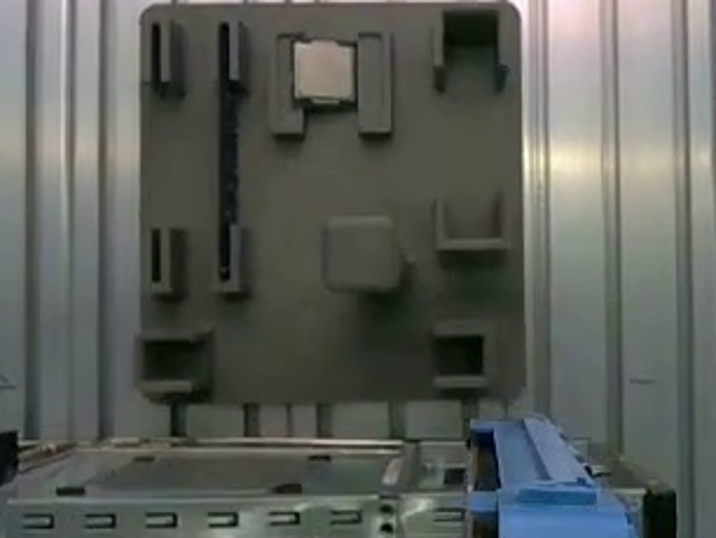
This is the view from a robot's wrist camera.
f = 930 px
Q1. the depth at the grey fixture plate at [326, 253] (mm)? Roughly is fine. Answer in a sentence.
A1. The grey fixture plate at [326, 253] has a depth from the camera of 374 mm.

Q2. Find the depth of the surface at [473, 267]. Measure in mm. Roughly is fine. Answer in a sentence.
A2. The surface at [473, 267] appears at a camera distance of 504 mm.

Q3. Could you check which is nearer to the camera, the surface at [54, 529] or the surface at [499, 61]? Answer in a sentence.
A3. Looking at the surface at [54, 529] and the surface at [499, 61], the camera sits closer to the surface at [54, 529].

Q4. Work out how far the surface at [363, 256] is from the camera's viewpoint. Measure in mm. Roughly is fine. Answer in a sentence.
A4. The z-distance from the camera to the surface at [363, 256] is 370 mm.

Q5. Let me know whether the surface at [628, 288] is farther from the camera than 700 mm.
A5. Nope

Q6. What's the range from the camera to the surface at [504, 148] (mm)? Roughly is fine. Tell me briefly.
A6. The surface at [504, 148] sits 506 mm from the camera.

